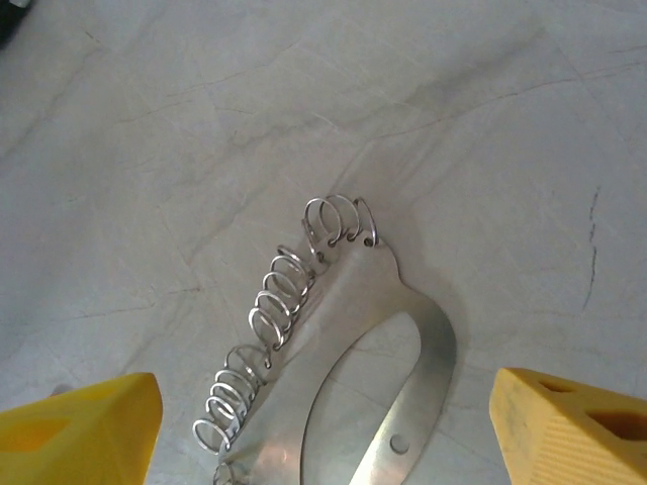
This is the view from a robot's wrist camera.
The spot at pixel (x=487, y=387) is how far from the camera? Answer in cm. About 15.9 centimeters.
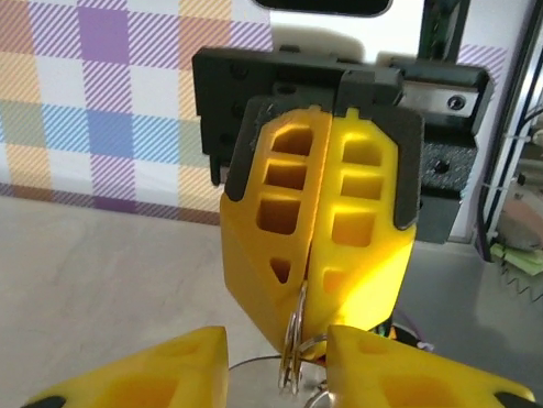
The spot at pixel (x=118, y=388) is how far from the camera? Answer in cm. About 7.2 centimeters.
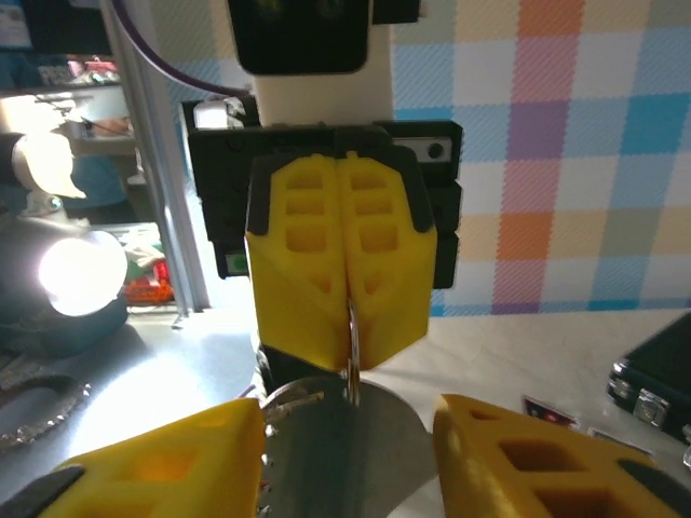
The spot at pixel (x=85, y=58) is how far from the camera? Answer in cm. About 75.9 centimeters.
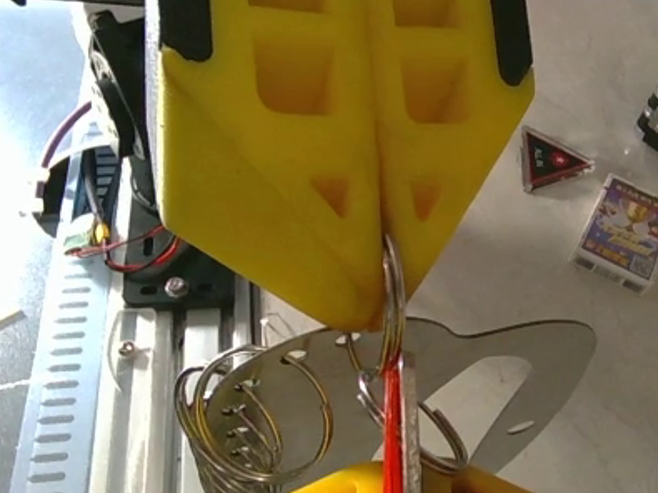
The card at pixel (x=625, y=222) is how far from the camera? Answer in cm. About 47.0 centimeters.
